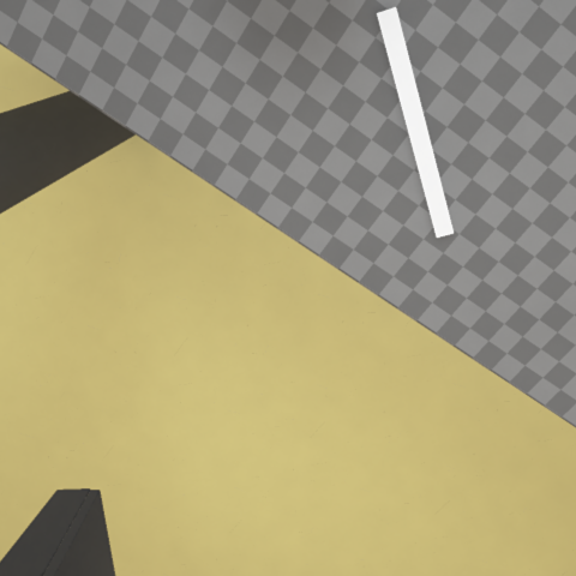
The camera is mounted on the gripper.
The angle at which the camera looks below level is 65°.
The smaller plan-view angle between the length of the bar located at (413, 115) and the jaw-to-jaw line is 75°.
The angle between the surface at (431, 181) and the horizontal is 0°.
